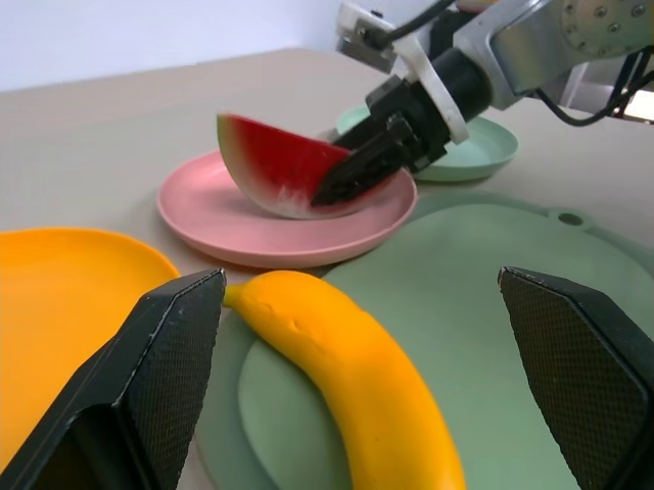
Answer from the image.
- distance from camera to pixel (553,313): 0.078 m.
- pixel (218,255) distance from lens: 0.248 m.
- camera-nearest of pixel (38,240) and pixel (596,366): Pixel (596,366).
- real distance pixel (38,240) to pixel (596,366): 0.305 m.
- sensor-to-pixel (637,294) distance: 0.242 m.
